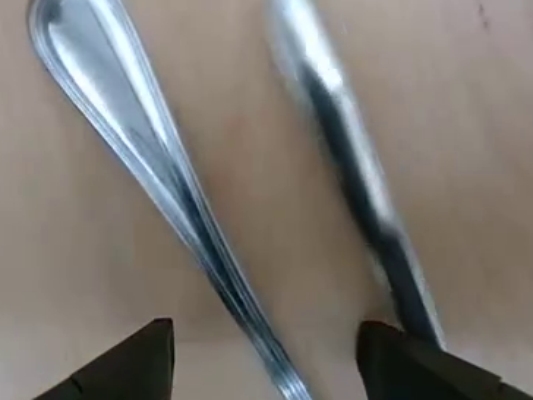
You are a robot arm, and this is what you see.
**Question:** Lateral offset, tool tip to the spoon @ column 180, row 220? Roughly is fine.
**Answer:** Looks like 0.02 metres to the left.

